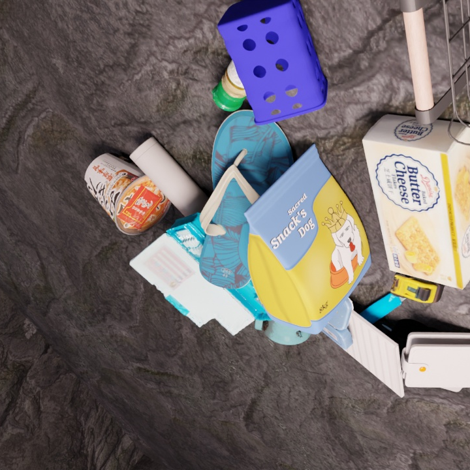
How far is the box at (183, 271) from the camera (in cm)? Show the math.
Endpoints: (161, 235), (236, 334)
Real size ≈ 20.7 cm
Size in pixels = √((236 − 161)² + (334 − 235)²) = 124 px
Focal length ≈ 600 px
Distance from the camera = focal length × real size / size in pixels = 600 × 20.7 / 124 = 100.2 cm
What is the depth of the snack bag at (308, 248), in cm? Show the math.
Endpoints: (351, 202), (258, 296)
Real size ≈ 17.7 cm
Size in pixels = √((351 − 258)² + (296 − 202)²) = 132 px
Distance from the camera = focal length × real size / size in pixels = 600 × 17.7 / 132 = 80.5 cm
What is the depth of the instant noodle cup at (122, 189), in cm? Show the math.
Endpoints: (94, 159), (153, 225)
Real size ≈ 16.1 cm
Size in pixels = √((153 − 94)² + (225 − 159)²) = 89 px
Distance from the camera = focal length × real size / size in pixels = 600 × 16.1 / 89 = 108.5 cm
